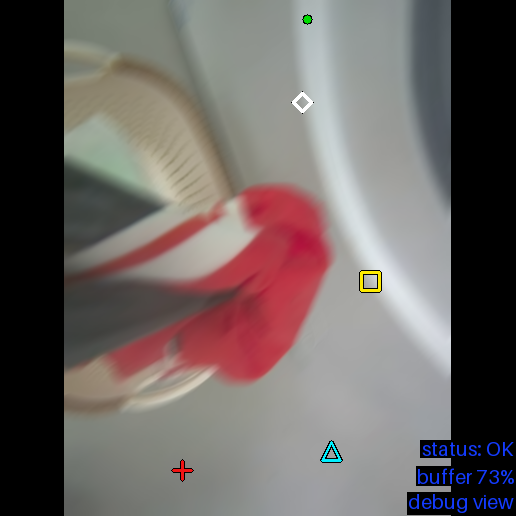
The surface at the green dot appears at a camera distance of 20 cm.
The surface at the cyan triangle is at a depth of 55 cm.
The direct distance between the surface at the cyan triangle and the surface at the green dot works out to 71 cm.
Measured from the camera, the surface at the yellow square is 23 cm away.
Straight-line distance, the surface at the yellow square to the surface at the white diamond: 17 cm.
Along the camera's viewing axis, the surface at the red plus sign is 42 cm out.
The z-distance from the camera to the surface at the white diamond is 23 cm.
